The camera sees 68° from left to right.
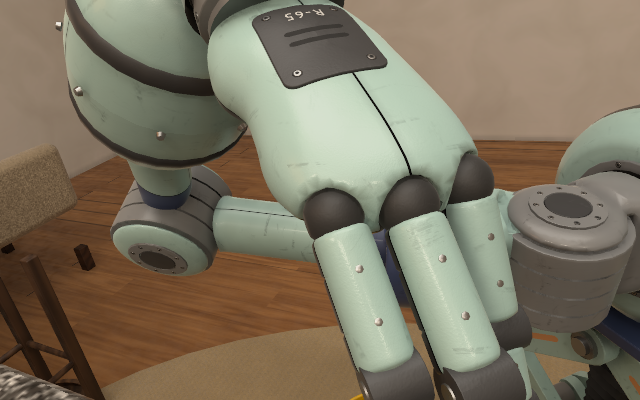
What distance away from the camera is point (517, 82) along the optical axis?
2995 mm

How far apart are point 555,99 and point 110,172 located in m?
3.234

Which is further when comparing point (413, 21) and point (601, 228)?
point (413, 21)

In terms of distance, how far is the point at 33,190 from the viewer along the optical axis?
203.6 cm

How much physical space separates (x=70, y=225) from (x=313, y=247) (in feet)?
10.522

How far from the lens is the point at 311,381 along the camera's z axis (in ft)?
5.063

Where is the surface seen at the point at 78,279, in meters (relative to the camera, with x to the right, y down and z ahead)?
(-1.191, 0.392, 2.342)

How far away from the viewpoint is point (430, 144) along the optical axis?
0.129 m

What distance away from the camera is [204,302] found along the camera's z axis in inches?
79.76

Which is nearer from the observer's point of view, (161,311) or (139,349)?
(139,349)

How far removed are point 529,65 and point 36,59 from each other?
11.080ft

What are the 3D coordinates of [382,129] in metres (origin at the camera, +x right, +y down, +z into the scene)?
(0.017, -0.019, 0.129)

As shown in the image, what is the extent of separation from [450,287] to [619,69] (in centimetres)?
320.6

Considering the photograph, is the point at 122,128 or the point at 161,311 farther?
the point at 161,311

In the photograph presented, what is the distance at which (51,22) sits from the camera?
3.505 metres

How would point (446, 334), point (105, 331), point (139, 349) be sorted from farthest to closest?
point (105, 331)
point (139, 349)
point (446, 334)

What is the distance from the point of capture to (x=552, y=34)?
110.04 inches

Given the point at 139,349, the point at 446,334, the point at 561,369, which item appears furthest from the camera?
the point at 139,349

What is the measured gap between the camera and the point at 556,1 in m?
2.713

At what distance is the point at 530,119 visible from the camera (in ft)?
10.044

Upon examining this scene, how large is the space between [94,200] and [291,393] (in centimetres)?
235.0

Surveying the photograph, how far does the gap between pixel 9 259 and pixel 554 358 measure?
2.721 m

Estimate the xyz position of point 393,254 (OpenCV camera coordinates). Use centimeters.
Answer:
(2.0, 1.4, 12.6)
